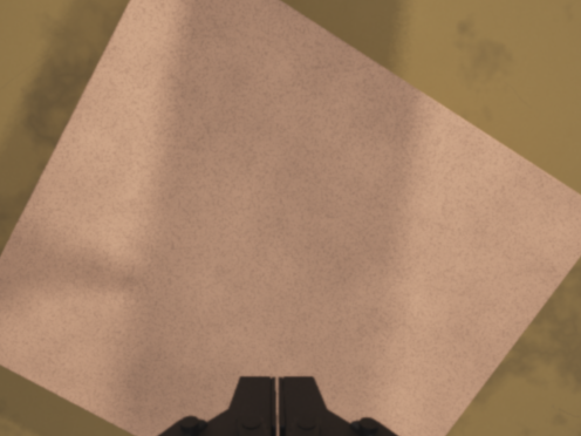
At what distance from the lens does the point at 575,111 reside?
24.6 centimetres

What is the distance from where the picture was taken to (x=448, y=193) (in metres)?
0.201

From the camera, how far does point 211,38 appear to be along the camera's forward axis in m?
0.183

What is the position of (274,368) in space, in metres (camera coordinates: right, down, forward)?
(-0.008, 0.074, 0.210)

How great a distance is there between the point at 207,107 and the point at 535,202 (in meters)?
0.156

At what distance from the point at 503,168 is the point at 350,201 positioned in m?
0.070

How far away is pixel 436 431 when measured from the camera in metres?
0.221

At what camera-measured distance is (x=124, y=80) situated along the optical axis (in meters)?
0.183

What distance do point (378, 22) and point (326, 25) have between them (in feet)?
0.092

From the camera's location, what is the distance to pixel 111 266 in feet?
0.645

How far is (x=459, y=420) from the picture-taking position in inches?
10.79

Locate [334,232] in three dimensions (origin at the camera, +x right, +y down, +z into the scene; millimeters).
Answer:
(20, 7, 200)

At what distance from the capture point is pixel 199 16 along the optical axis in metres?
0.181

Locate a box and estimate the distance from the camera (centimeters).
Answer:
(268,225), 19.8 centimeters
